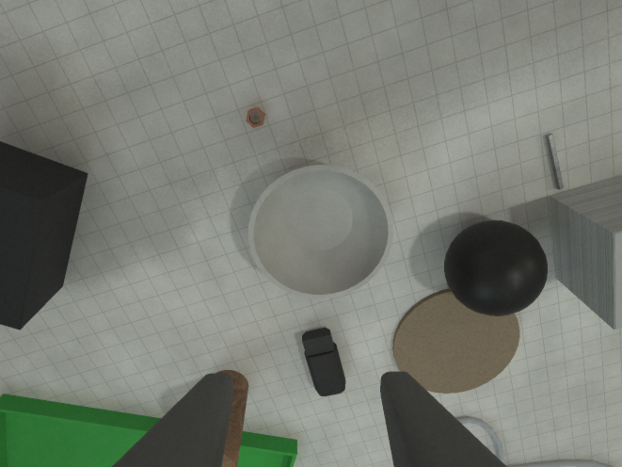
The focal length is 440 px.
depth of the plug at [324, 362]
Answer in cm.
=> 30
Give me the range from the camera to the coaster at [453, 344]. Answer in cm.
=> 31
For the point at [31, 333] and the block at [606, 247], which is farther from the camera?
=> point at [31, 333]
Determine whether the nut at [254, 123] is located at a distance greater than 40 cm from the camera. (Y/N)
=> N
Work out how much farther the point at [115, 308] lies from the camera than the box at [21, 231] does. Answer in cm.
=> 8
Find the distance between the plug at [324, 362] and the ball at [496, 267]. Answer in cm.
=> 13
